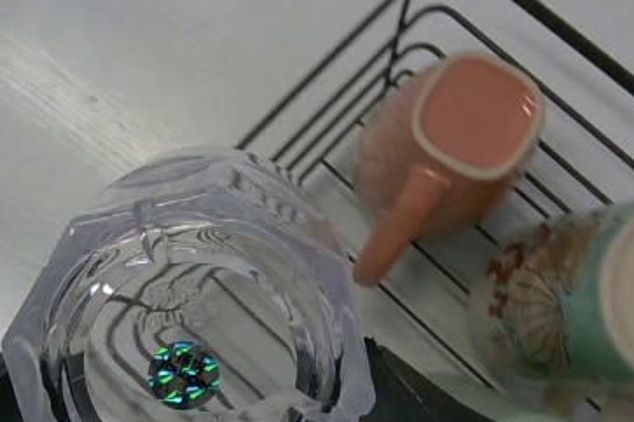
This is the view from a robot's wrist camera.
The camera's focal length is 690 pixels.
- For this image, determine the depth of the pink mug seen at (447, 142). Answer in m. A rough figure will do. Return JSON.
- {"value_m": 0.28}
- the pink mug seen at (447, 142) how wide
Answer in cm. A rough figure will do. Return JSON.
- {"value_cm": 7}
